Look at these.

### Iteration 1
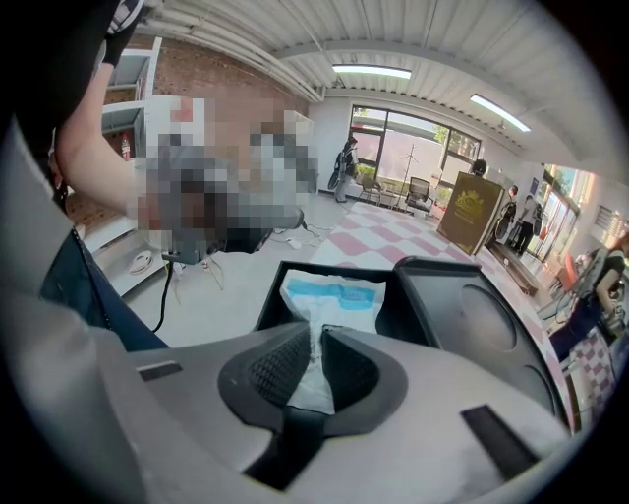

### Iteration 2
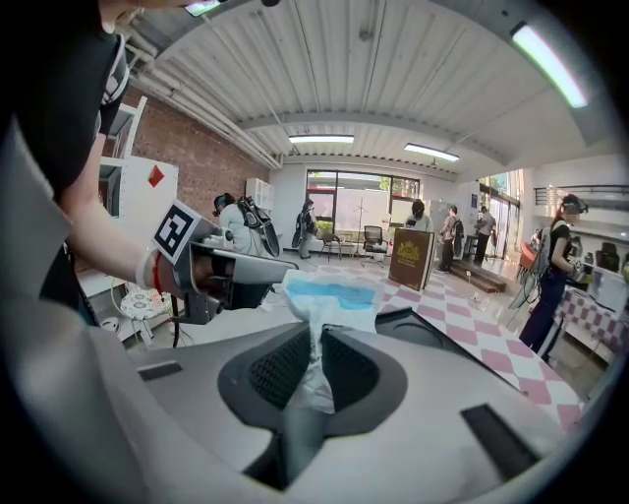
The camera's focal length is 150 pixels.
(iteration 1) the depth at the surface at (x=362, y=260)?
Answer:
Maybe 0.26m.
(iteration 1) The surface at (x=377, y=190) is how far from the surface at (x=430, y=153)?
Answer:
Somewhere around 1.72m.
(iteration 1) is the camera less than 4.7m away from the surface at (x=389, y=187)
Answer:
yes
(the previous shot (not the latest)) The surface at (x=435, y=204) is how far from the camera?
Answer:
About 3.16m.
